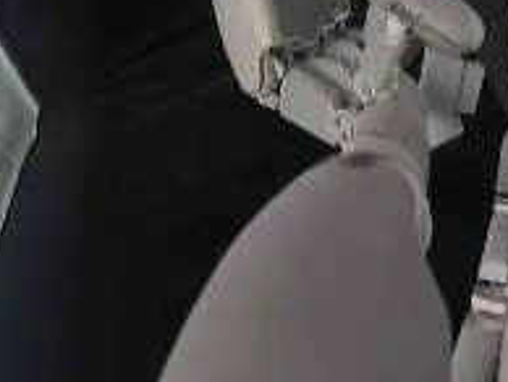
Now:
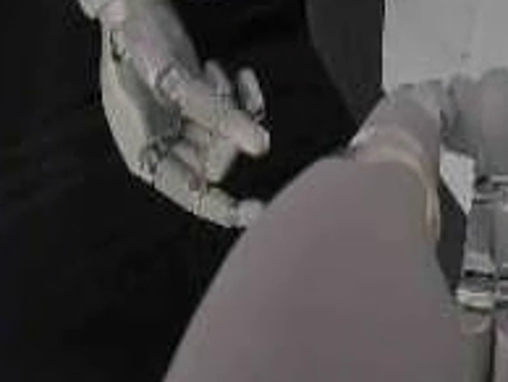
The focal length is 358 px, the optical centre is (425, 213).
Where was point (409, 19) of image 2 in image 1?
out of view
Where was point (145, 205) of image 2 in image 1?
[258, 124]
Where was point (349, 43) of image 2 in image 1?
out of view
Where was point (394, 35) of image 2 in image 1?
out of view
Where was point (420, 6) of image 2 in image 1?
out of view
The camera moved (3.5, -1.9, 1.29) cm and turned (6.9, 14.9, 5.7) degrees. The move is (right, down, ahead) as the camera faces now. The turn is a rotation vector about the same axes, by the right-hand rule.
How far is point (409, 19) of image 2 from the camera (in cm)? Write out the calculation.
Match in image 1: out of view, so can't triangulate
Depth ≈ 29.5 cm
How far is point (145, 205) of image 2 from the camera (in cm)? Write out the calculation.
Match in image 1: (258, 124)
Lens distortion: too large to triangulate
Depth ≈ 74.7 cm
